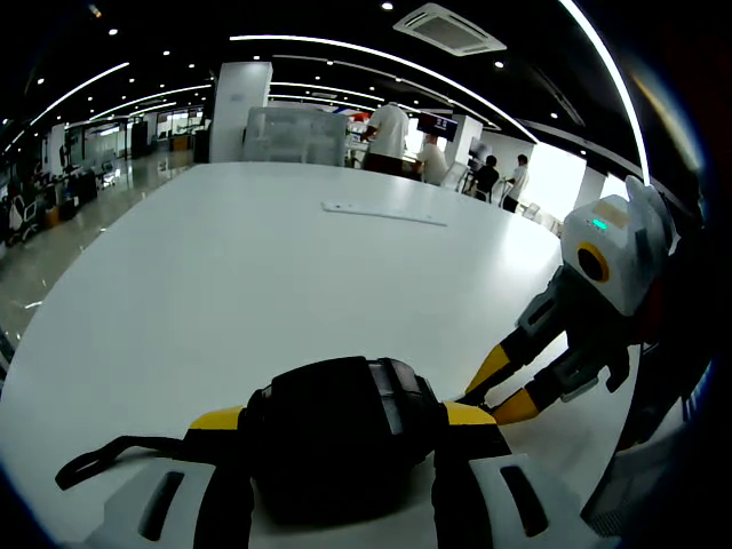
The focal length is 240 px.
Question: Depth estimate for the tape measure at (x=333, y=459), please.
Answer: 6.3 cm, roughly.

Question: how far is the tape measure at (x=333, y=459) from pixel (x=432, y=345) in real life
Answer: They're about 16.9 cm apart.

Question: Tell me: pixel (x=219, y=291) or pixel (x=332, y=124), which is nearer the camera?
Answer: Pretty sure it's pixel (x=219, y=291).

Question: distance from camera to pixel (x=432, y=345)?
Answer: Around 21.2 cm.

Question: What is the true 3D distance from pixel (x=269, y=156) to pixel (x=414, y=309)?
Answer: Just about 101.6 cm.

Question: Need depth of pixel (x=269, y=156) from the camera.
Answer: It's about 92.5 cm away.

